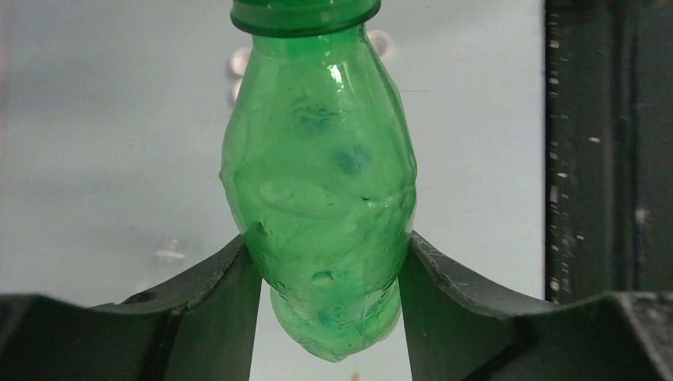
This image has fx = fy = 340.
Question: Find the distance between the green bottle and the camera.
Answer: I'd say 84 millimeters.

Question: What's the horizontal offset of the green cap from the tool tip in this view?
Answer: It comes to 12 millimeters to the left.

